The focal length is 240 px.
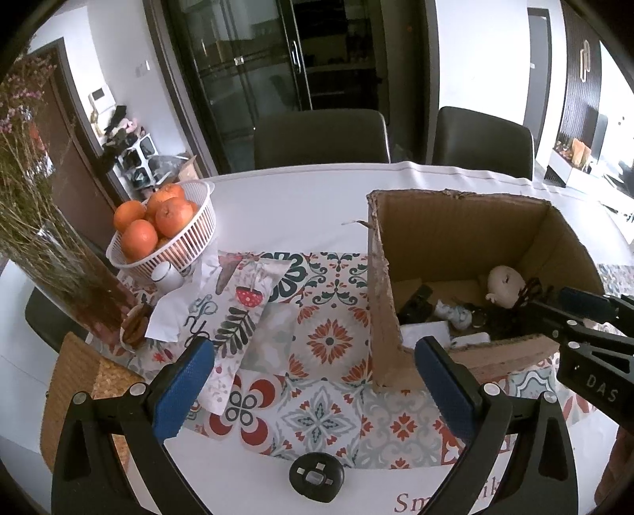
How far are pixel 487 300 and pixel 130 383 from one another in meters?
0.501

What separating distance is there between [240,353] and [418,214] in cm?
24.5

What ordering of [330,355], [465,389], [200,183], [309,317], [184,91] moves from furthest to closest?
[184,91], [200,183], [309,317], [330,355], [465,389]

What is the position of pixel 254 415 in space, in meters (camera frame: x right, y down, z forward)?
(-0.068, 0.169, 0.239)

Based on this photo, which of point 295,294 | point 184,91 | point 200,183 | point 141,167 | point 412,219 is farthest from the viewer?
point 141,167

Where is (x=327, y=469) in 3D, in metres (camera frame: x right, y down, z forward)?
(0.013, 0.190, 0.173)

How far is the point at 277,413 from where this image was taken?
0.238 m

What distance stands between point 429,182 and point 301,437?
20.27 inches

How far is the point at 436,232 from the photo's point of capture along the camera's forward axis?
0.233m

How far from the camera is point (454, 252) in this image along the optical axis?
0.833ft

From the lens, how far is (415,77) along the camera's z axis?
3.353 feet

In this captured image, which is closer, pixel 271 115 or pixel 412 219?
pixel 412 219

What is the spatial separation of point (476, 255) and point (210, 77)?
166.2cm

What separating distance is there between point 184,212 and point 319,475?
1.332ft

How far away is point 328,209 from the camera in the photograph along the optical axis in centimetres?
44.6

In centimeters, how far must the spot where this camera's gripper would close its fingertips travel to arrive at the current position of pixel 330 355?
16.0

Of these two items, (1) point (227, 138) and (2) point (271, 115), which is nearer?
(2) point (271, 115)

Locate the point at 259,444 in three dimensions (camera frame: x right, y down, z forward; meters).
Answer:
(-0.061, 0.196, 0.216)

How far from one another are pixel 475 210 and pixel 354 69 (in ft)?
9.982

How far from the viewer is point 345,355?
0.889ft

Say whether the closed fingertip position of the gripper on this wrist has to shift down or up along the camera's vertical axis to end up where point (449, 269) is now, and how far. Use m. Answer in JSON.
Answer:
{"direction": "up", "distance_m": 0.034}

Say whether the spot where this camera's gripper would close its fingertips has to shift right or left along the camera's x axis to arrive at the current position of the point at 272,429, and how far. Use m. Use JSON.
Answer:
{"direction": "left", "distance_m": 0.046}

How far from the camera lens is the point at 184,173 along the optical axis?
137.8cm

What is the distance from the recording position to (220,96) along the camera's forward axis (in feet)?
3.869

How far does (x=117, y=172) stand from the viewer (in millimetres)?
1251

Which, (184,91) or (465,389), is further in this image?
(184,91)

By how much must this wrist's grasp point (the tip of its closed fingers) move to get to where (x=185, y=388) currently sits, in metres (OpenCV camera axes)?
(-0.049, 0.011, -0.054)
